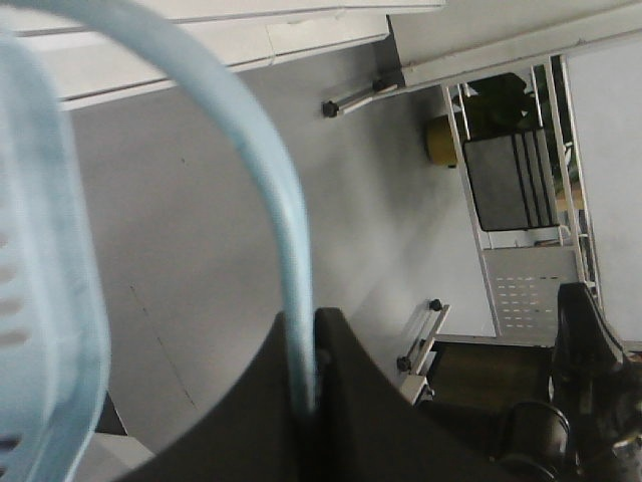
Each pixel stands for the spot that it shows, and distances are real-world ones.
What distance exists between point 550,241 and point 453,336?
2.459 ft

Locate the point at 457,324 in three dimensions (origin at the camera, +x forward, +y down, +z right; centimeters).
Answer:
(279.4, 58.0, 83.6)

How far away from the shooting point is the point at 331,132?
1944mm

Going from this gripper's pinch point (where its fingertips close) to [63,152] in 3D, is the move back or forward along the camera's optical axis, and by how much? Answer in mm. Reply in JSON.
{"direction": "forward", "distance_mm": 119}

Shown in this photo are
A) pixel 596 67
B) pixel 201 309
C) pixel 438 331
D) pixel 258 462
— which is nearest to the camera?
pixel 258 462

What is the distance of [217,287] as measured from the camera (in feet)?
4.471

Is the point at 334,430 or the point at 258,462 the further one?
the point at 334,430

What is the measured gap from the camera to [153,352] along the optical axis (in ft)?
3.864

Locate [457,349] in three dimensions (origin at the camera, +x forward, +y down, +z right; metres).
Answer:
(2.477, 0.639, 0.741)

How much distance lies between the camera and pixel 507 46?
2.111 meters

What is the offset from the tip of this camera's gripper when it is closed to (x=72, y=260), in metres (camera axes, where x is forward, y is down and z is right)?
(0.124, -0.011, -0.117)

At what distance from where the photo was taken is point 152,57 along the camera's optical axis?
8.2cm

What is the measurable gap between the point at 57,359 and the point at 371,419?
8.54 inches

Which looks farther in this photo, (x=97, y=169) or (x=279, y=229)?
(x=97, y=169)

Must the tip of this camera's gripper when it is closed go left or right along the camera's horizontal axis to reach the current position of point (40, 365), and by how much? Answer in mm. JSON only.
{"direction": "left", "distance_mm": 129}

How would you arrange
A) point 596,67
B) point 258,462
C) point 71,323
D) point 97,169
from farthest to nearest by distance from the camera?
1. point 596,67
2. point 97,169
3. point 71,323
4. point 258,462

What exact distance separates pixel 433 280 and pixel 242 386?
261.2 centimetres

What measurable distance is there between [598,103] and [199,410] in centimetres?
162.1

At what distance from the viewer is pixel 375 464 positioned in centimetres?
6.1

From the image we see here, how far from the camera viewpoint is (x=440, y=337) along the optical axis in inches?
100.38

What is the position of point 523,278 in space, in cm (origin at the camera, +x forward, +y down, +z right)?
(211.3, 24.1, 90.9)

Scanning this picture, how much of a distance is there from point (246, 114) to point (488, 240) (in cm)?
220.1

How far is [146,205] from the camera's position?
3.938 feet

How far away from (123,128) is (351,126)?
111.1 cm

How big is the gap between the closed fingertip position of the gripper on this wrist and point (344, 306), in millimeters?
1784

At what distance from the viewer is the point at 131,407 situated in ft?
3.665
